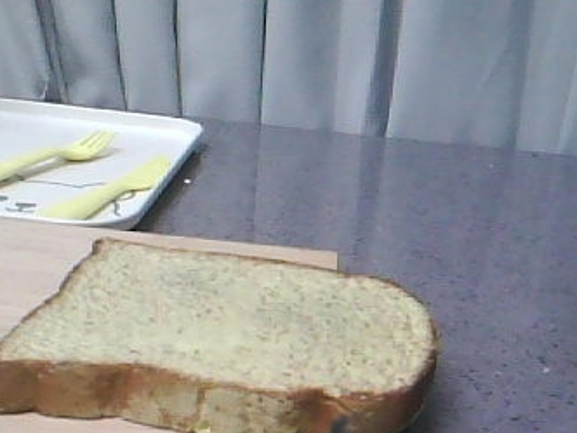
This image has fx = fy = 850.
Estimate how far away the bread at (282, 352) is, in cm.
28.6
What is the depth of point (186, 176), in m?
0.59
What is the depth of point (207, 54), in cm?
74.8
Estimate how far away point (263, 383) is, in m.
0.27
